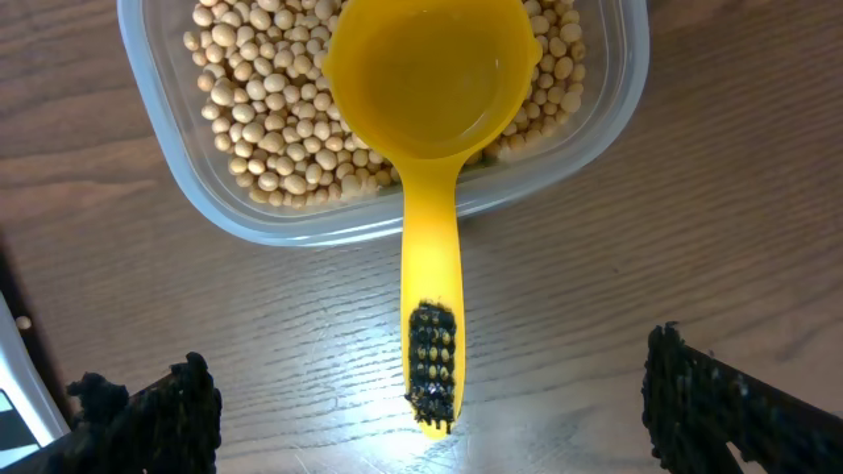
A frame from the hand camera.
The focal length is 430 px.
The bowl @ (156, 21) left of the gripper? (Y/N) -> Y
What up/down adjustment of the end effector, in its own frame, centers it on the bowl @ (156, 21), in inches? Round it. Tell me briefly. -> Go 3 inches up.
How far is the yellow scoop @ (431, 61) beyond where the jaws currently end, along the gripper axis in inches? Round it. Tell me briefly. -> That'd be 3 inches.
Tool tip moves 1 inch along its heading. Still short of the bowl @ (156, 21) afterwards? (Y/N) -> Y
